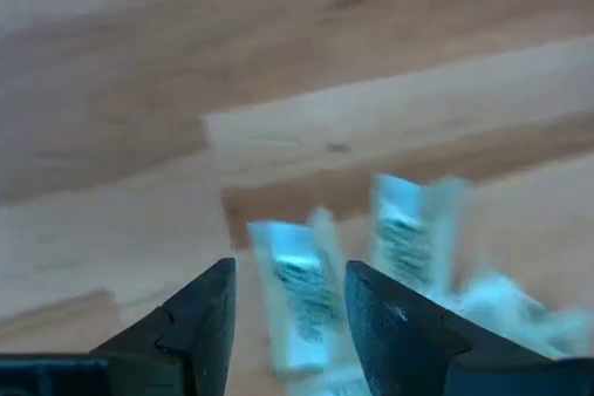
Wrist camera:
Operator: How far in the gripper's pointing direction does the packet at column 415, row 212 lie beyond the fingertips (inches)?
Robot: Around 1.2in forward.
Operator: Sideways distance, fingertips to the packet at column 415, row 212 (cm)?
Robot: Just about 4.4cm to the right.
